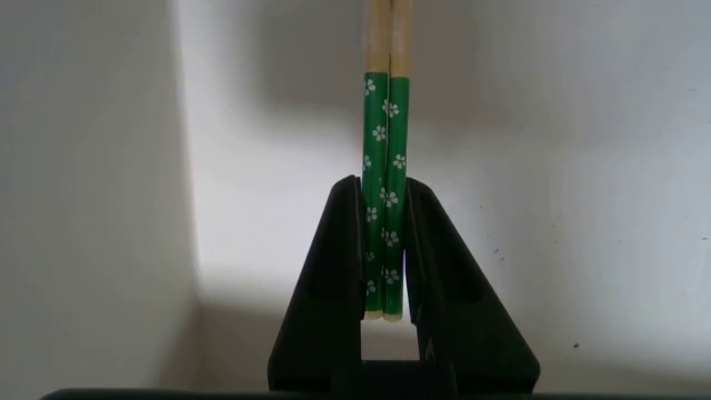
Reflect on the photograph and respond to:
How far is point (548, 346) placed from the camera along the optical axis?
7.66 inches

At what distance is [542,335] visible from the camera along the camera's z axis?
0.631 ft
